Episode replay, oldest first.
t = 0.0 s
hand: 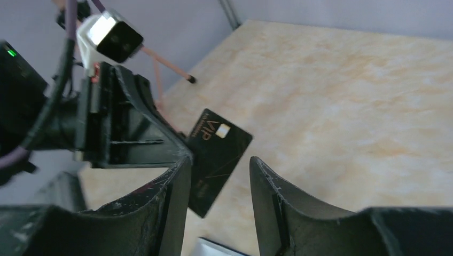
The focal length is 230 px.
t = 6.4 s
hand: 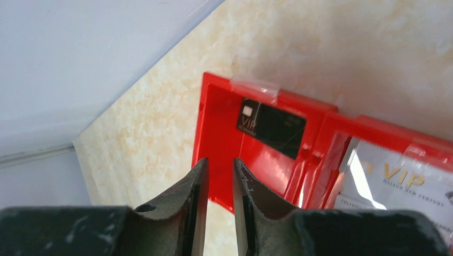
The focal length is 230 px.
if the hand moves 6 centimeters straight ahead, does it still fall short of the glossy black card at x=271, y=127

Yes

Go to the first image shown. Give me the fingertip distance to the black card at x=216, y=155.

Estimated at 5.4 centimeters.

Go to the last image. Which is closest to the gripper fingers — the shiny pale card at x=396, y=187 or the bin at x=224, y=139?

The bin — that one's closer.

